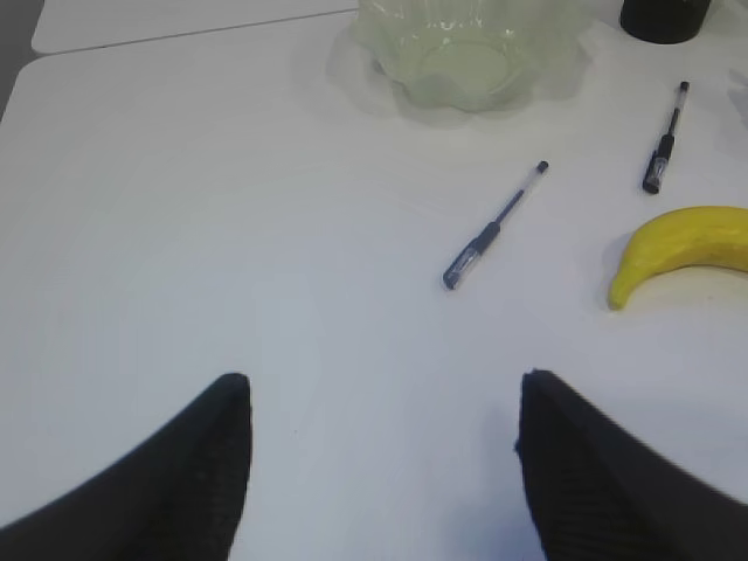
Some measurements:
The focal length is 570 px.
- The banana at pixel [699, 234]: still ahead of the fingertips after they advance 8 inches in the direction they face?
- yep
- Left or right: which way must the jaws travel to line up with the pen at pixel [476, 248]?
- right
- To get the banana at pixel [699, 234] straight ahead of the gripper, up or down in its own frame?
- down
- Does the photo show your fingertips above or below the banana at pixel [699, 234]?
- below
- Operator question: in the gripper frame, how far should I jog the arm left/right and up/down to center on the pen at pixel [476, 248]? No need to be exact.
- right by 7 centimeters and down by 7 centimeters
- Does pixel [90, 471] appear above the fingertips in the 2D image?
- nope
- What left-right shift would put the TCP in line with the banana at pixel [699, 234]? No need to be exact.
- right by 21 centimeters
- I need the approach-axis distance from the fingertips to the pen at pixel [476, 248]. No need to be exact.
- 30 centimeters
